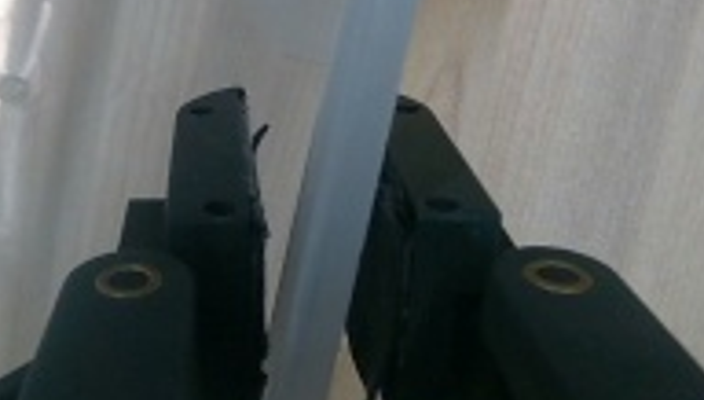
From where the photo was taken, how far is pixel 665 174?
16.3cm

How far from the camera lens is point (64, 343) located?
6.7 centimetres

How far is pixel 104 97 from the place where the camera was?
0.532 ft

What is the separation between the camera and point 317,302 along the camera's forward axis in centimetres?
8.4

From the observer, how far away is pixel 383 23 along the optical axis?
81mm

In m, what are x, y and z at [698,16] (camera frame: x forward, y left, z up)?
(0.162, -0.066, 0.035)

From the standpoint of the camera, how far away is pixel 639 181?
163mm

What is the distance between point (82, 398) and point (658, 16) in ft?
0.453

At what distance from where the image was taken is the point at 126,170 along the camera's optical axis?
0.163m

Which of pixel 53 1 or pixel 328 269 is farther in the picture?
pixel 53 1

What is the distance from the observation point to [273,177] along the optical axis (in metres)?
0.163

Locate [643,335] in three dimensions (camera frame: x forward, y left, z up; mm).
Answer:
(74, -25, -12)

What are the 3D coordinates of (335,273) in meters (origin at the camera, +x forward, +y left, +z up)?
(0.085, 0.002, -0.008)

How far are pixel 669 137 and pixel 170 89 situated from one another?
0.099m

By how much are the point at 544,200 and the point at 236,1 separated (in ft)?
0.241

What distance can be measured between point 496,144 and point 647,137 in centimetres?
2.8

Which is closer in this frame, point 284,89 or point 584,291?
point 584,291

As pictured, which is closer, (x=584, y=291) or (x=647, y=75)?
(x=584, y=291)

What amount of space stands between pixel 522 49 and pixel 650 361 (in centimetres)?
10.1

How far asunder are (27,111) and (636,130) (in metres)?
0.124

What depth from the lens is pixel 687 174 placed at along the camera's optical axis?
0.536ft
